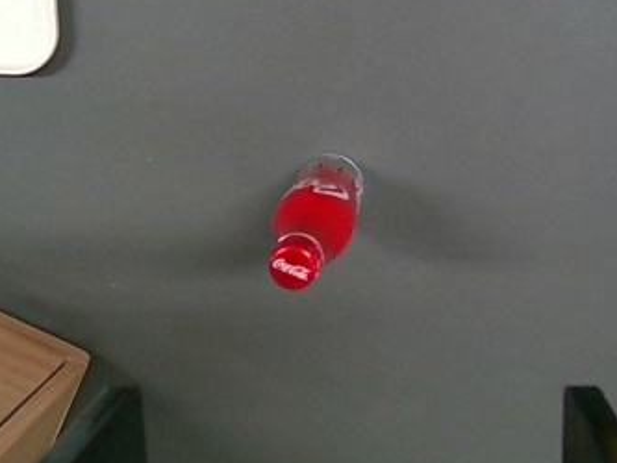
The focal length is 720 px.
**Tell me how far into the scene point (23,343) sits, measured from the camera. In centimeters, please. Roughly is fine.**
62

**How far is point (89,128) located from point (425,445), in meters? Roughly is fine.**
0.39

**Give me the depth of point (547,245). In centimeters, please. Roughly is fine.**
57

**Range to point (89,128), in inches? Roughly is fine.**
23

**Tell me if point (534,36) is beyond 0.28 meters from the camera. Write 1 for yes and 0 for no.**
1

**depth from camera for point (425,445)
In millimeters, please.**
633

